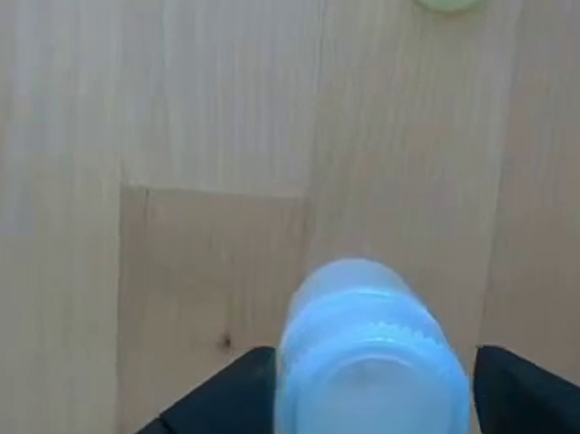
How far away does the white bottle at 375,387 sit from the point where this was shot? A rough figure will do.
approx. 0.09 metres
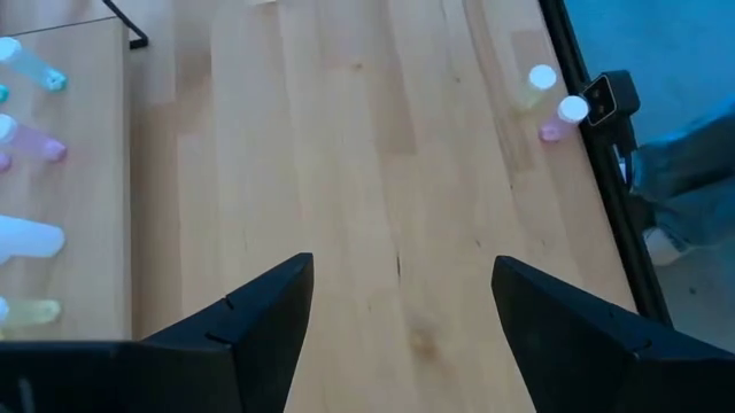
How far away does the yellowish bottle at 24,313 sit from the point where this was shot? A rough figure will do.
approx. 0.33 metres
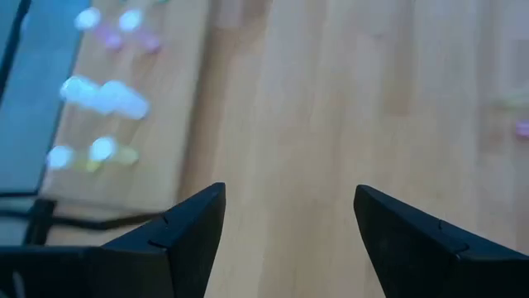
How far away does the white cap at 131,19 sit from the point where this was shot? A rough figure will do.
approx. 0.34 metres
